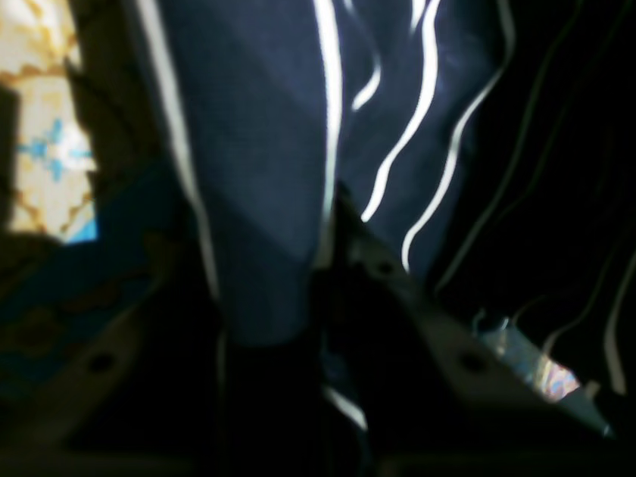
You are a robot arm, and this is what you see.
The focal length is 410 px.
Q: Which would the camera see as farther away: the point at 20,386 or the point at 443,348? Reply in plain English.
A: The point at 20,386 is more distant.
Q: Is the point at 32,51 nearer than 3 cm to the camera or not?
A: no
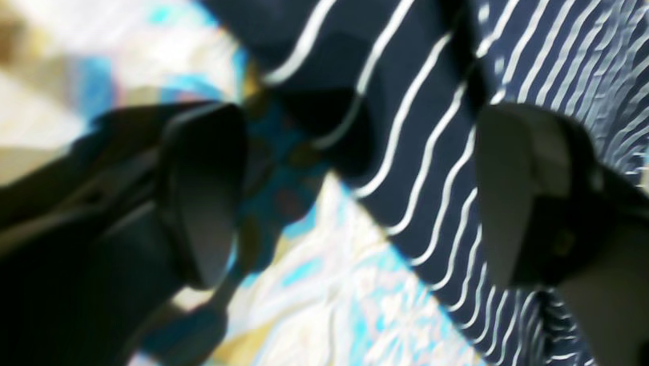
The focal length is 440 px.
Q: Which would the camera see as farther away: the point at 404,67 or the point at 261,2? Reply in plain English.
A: The point at 404,67 is more distant.
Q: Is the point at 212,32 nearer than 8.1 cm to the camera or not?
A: no
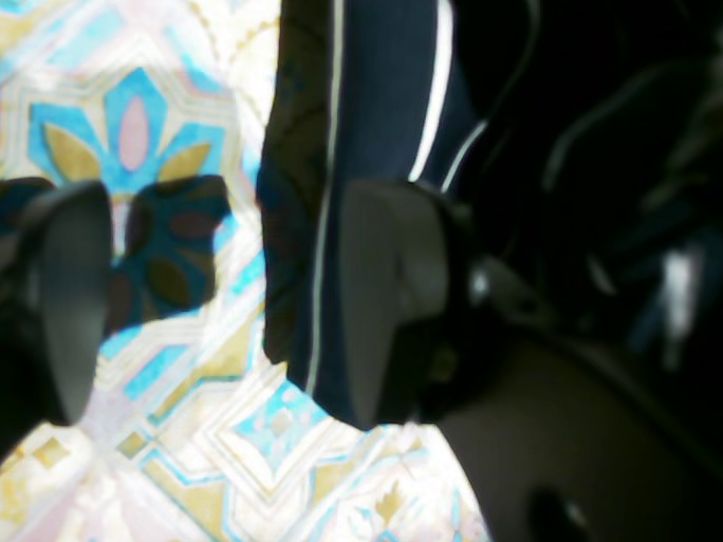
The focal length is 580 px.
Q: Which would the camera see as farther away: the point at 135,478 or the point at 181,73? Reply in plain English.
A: The point at 135,478 is more distant.
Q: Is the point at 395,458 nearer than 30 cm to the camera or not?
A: yes
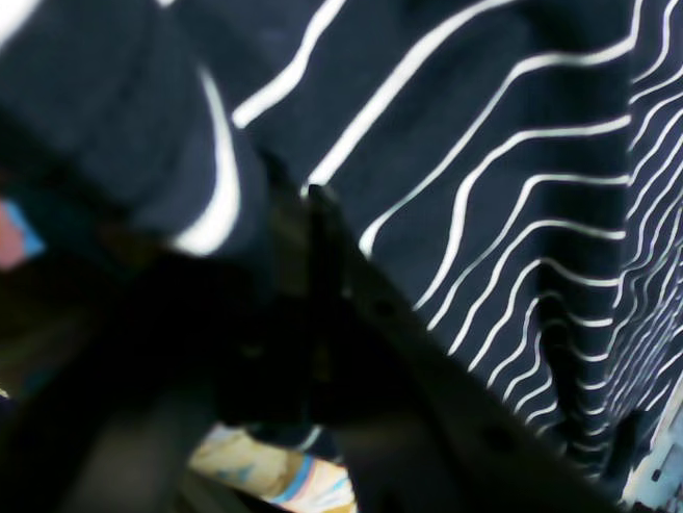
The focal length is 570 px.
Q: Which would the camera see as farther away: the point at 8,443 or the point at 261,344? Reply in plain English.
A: The point at 261,344 is more distant.
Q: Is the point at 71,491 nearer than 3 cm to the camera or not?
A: no
